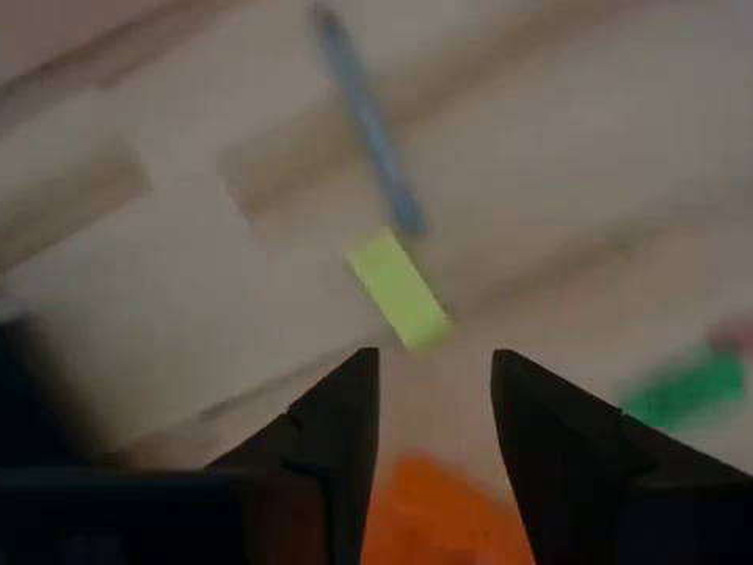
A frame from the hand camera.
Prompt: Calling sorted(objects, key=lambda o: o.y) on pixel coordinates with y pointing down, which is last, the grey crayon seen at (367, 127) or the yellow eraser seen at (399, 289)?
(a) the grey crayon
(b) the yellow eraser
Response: b

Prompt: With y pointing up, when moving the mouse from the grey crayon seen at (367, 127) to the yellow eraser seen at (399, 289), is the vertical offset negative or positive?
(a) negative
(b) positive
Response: a

